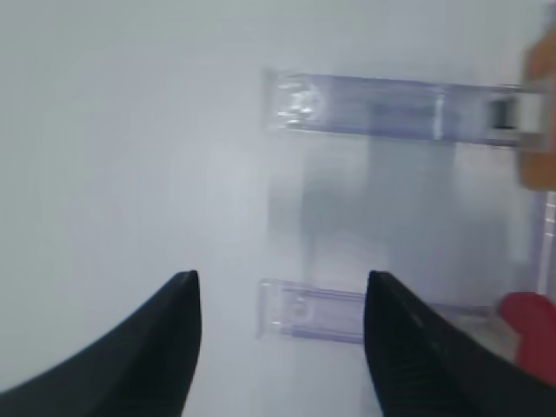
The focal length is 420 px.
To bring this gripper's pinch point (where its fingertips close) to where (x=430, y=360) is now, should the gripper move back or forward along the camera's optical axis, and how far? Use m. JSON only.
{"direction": "back", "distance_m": 0.047}

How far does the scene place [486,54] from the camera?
10.02 inches

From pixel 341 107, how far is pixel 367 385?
7.22 inches

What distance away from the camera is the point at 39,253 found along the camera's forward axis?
0.29 metres

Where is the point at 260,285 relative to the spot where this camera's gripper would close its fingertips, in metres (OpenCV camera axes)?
(-0.013, 0.036, 0.161)

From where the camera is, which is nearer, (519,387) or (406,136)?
(519,387)

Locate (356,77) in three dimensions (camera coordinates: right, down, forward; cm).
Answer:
(4.8, -6.8, 26.2)

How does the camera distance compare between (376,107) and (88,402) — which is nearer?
(88,402)

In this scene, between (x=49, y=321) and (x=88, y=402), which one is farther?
(x=49, y=321)

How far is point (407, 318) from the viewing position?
89 millimetres

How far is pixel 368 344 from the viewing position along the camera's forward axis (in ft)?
0.37

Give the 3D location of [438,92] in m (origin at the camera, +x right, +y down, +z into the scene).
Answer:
(0.097, -0.058, 0.259)

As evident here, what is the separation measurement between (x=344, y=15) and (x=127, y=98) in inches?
5.74

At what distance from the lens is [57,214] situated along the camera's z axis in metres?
0.29

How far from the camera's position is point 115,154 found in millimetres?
279

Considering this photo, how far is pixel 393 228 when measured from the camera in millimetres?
271

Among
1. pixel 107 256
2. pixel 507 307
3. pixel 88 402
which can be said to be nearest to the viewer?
pixel 88 402

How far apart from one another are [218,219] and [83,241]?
93 millimetres

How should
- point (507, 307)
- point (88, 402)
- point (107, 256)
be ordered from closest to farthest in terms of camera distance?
1. point (88, 402)
2. point (507, 307)
3. point (107, 256)

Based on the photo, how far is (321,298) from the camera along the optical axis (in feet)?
0.92

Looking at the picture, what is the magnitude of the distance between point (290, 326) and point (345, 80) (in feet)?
0.54

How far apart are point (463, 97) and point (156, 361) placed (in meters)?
0.24

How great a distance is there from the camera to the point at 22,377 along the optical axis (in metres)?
0.30

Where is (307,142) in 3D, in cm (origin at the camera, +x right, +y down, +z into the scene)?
(1.8, -2.9, 26.9)

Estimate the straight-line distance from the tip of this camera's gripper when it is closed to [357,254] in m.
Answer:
0.16

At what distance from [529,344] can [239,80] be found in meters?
0.22

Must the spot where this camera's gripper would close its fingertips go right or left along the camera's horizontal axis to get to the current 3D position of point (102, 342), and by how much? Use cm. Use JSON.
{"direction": "left", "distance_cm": 3.4}
